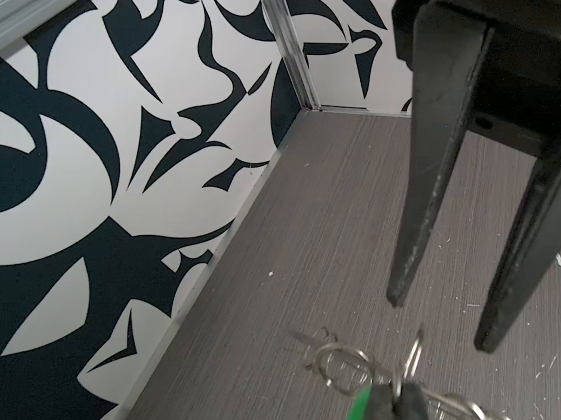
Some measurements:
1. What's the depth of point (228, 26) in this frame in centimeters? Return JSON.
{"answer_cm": 72.3}
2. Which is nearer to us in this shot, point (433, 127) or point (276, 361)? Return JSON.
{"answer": "point (433, 127)"}
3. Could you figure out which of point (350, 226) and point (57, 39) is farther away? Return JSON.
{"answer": "point (350, 226)"}
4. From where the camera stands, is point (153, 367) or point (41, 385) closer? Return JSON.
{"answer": "point (41, 385)"}
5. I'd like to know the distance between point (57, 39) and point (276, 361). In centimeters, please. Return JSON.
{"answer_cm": 45.7}
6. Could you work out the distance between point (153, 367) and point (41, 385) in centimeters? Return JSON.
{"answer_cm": 13.8}
